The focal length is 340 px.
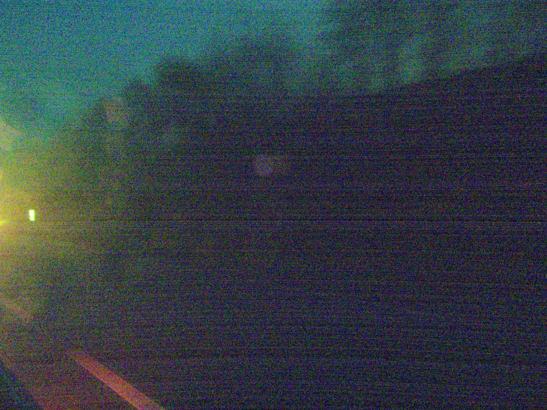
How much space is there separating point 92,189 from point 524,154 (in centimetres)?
2768

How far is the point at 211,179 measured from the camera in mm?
17693

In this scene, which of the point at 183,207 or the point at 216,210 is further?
the point at 183,207

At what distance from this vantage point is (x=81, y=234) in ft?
68.7

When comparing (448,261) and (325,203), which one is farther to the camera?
(325,203)

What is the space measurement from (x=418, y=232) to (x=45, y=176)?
1982 inches

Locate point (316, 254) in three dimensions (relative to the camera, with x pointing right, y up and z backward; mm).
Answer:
(1220, -1381, -9813)

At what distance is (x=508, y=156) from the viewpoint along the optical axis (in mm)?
9519

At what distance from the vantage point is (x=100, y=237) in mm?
18954

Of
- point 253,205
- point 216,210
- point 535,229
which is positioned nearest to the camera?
point 535,229

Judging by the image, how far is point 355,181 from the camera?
1217cm

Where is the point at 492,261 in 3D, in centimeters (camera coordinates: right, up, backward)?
(459, -116, -716)

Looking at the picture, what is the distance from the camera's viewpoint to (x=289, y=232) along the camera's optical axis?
1150 centimetres

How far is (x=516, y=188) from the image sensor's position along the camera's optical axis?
340 inches

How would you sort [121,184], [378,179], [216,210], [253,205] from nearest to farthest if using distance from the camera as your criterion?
[378,179] < [253,205] < [216,210] < [121,184]

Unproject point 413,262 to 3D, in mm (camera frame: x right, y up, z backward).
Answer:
(3339, -1323, -8136)

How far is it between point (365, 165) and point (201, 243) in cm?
686

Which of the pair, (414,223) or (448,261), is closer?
(448,261)

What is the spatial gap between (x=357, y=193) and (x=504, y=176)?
13.8 ft

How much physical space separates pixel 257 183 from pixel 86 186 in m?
18.6

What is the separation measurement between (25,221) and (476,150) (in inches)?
1571

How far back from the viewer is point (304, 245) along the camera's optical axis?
10470mm

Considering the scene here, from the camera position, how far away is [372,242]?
9251 mm
